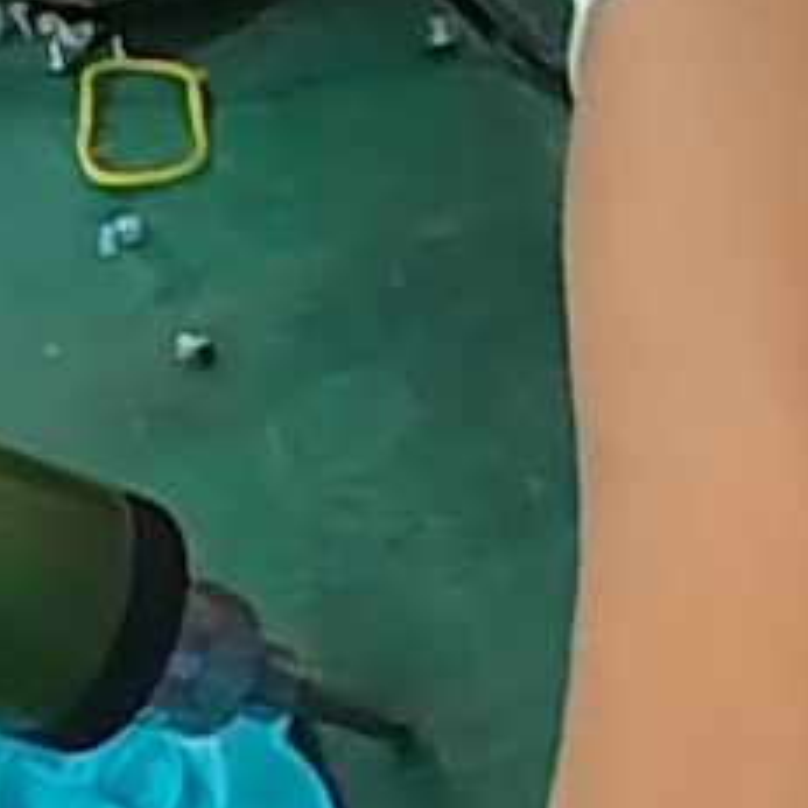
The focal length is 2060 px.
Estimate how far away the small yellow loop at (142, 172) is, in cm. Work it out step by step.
Opposite edges: (115, 48), (115, 191)
Real size ≈ 3.6 cm
Apparent size = 191 - 48 = 143 px
Depth = focal length * real size / apparent size = 2060 * 3.6 / 143 = 51.9 cm
